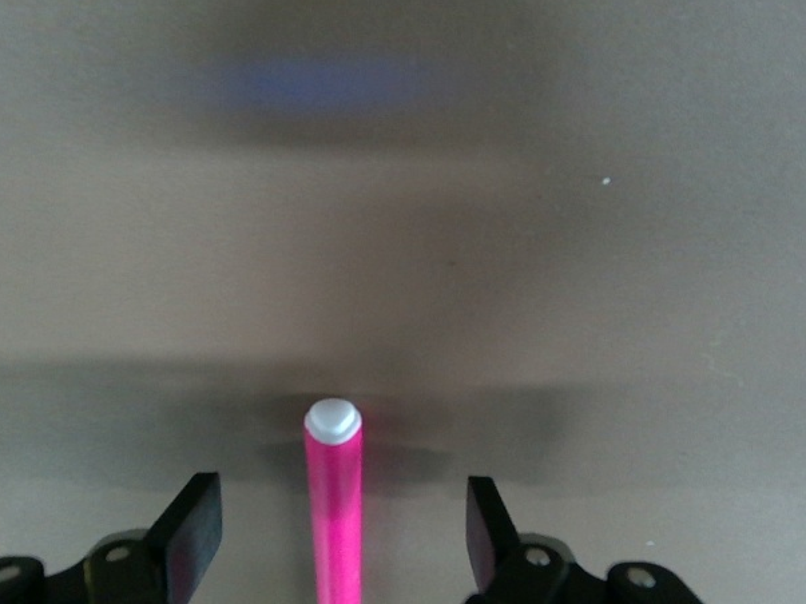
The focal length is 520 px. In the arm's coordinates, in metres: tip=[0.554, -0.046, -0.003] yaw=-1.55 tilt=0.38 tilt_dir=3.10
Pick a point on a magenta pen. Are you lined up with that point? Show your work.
Magenta pen: pixel (334, 520)
Spot straight below the gripper: (347, 494)
Offset right in the image ≈ -0.003 m
Offset up in the image ≈ 0.000 m
Image right, in the arm's axes = (cos(yaw), sin(yaw)) = (cos(-1.55), sin(-1.55)) = (0.021, -1.000)
Image up, in the arm's axes = (-sin(yaw), cos(yaw)) = (1.000, 0.021)
Move = offset right × image right + offset up × image up = -0.003 × (0.021, -1.000) + 0.000 × (1.000, 0.021) = (0.000, 0.003) m
New position = tip + move = (0.554, -0.046) + (0.000, 0.003) = (0.554, -0.043) m
Length of the move = √(0.000² + 0.003²) = 0.003 m
Lined up (within 0.02 m)? 0.003 < 0.02, so yes
